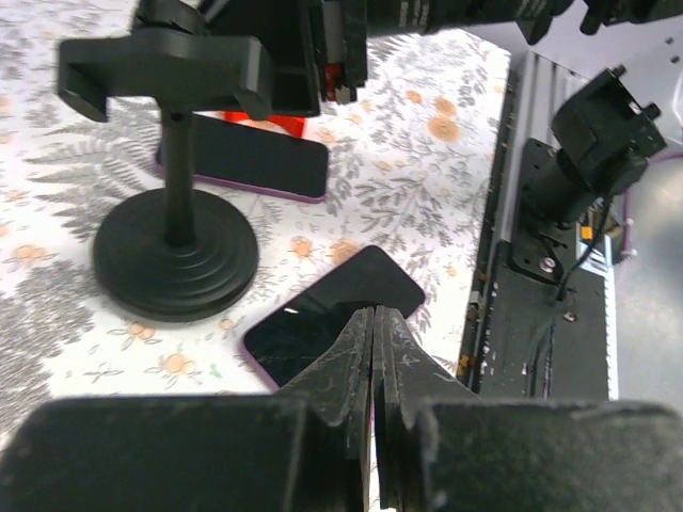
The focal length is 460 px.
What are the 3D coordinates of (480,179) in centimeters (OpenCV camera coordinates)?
(15.2, -8.3, 48.7)

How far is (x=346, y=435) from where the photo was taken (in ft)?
0.145

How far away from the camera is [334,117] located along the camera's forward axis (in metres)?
0.486

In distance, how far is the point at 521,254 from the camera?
43.0 centimetres

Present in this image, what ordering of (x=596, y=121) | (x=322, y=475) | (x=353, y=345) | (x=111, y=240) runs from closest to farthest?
(x=322, y=475), (x=353, y=345), (x=111, y=240), (x=596, y=121)

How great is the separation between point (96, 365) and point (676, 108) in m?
0.455

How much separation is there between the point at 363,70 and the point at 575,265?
316mm

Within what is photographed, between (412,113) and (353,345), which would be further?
(412,113)

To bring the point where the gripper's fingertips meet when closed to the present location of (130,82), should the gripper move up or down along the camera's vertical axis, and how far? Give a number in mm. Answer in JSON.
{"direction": "up", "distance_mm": 89}

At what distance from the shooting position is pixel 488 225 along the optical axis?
1.492ft

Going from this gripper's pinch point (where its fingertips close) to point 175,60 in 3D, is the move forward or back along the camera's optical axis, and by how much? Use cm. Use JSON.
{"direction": "forward", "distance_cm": 2.5}

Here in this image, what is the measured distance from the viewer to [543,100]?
0.600 metres

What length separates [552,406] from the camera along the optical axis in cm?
3.2

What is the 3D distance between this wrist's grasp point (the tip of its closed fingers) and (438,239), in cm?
29.4

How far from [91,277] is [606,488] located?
0.366m

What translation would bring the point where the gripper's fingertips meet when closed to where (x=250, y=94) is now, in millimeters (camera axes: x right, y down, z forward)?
(-47, -82, 31)

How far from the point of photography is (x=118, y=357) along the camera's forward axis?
314 millimetres

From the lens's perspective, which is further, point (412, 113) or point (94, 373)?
point (412, 113)

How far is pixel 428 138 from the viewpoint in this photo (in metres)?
0.503

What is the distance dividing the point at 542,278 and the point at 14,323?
0.417 m

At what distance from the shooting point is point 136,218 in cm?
34.4

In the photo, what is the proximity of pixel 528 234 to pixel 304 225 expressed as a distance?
0.736 feet

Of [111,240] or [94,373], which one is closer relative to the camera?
[94,373]

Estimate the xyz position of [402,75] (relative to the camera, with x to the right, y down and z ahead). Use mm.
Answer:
(76, -220, 555)

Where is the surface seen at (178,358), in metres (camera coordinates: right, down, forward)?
(-0.109, 0.070, 0.321)

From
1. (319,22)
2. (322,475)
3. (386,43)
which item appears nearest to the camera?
(322,475)

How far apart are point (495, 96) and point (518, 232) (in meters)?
0.227
